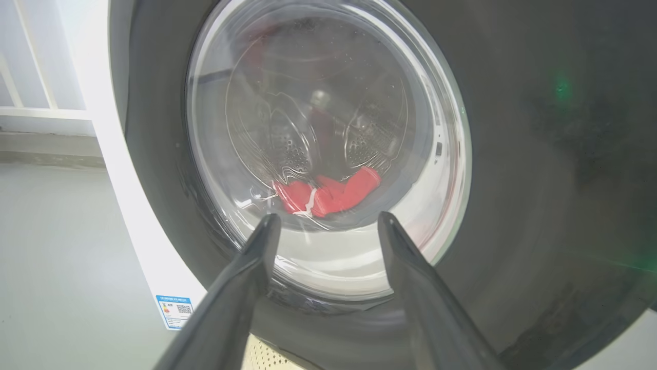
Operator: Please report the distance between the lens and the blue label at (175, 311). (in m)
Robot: about 0.469 m
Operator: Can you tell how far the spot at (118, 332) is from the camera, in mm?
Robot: about 512 mm
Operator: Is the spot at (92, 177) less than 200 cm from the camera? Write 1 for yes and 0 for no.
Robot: 1
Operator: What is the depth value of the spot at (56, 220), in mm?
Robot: about 783 mm
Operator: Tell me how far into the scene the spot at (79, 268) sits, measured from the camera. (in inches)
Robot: about 25.3 in
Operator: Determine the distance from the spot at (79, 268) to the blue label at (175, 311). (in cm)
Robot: about 42.4 cm
